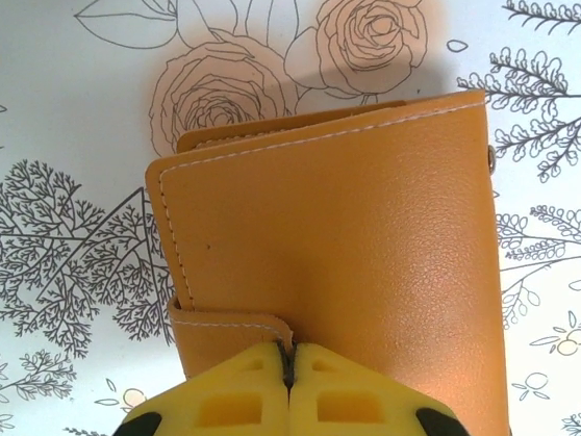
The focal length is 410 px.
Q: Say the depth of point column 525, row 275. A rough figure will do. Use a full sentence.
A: Point column 525, row 275 appears at a camera distance of 109 millimetres.
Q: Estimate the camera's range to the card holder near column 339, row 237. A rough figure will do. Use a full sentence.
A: The card holder near column 339, row 237 has a depth from the camera of 87 millimetres.
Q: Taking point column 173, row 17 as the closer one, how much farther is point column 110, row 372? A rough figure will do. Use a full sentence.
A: The camera's distance to point column 110, row 372 is greater than its distance to point column 173, row 17 by 26 millimetres.
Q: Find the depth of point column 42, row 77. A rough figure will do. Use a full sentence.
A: The camera is separated from point column 42, row 77 by 104 millimetres.
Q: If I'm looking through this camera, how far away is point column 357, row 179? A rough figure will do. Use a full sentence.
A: Point column 357, row 179 sits 84 millimetres from the camera.
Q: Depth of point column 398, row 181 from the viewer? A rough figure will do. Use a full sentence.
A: The scene depth at point column 398, row 181 is 84 millimetres.
